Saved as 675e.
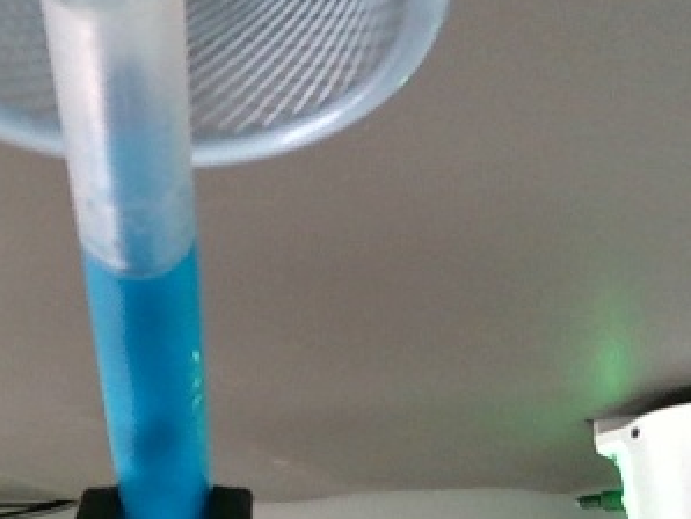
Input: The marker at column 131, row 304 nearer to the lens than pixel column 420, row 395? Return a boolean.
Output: True
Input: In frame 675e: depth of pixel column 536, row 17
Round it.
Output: About 27 centimetres
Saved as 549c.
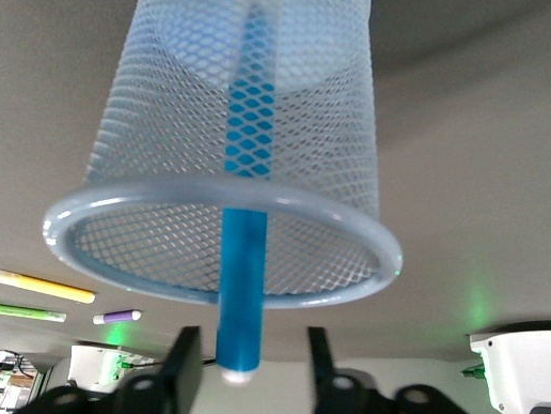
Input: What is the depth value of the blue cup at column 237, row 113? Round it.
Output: About 9 centimetres
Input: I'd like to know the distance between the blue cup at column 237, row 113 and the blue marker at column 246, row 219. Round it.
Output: About 5 centimetres
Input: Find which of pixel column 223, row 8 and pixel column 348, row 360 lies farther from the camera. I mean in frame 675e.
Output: Pixel column 348, row 360
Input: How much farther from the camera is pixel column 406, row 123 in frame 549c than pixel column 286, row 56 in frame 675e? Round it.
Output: 5 centimetres
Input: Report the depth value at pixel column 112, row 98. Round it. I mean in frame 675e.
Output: About 10 centimetres
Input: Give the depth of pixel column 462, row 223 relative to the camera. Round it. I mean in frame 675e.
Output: About 39 centimetres
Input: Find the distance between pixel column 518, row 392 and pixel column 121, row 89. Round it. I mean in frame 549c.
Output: About 57 centimetres
